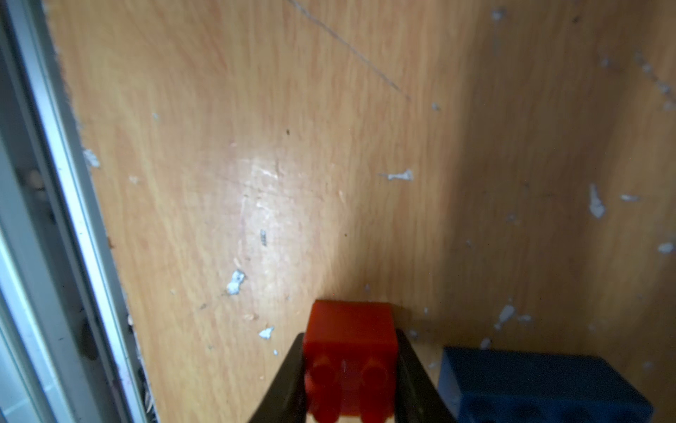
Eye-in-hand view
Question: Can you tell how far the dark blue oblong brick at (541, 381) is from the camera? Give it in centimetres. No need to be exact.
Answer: 9

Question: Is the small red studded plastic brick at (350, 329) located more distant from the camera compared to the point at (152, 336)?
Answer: No.

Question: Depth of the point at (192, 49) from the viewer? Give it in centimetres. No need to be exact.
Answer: 8

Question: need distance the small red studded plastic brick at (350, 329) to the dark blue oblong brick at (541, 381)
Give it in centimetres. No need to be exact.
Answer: 7

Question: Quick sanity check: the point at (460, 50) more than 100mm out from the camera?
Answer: No.

